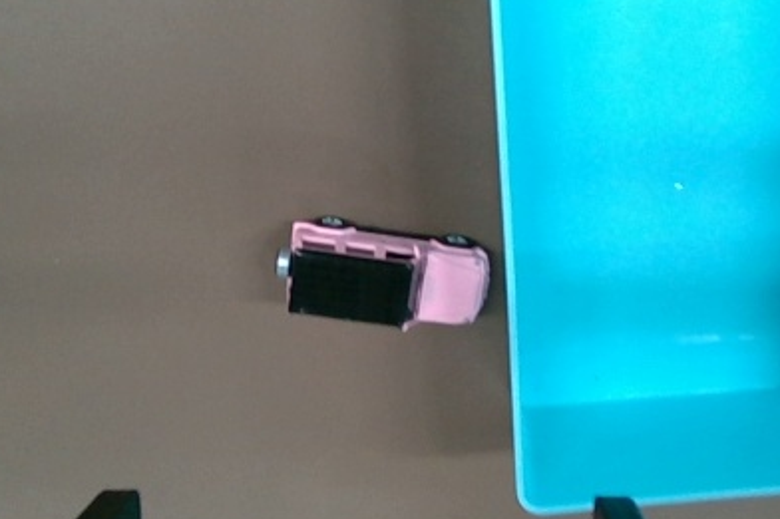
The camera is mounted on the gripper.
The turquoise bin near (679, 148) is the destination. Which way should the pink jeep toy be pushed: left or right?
right
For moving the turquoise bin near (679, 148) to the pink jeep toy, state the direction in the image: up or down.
down
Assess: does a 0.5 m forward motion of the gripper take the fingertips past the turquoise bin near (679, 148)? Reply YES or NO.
YES.
